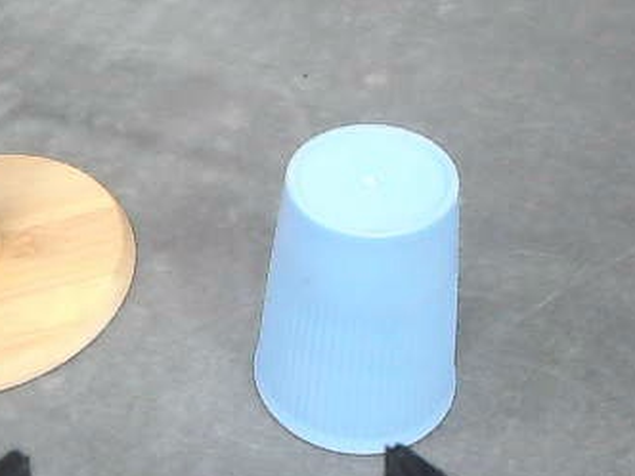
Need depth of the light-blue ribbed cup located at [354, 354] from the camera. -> Roughly 302mm
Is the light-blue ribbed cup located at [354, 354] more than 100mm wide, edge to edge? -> No
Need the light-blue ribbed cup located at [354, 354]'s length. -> Roughly 124mm
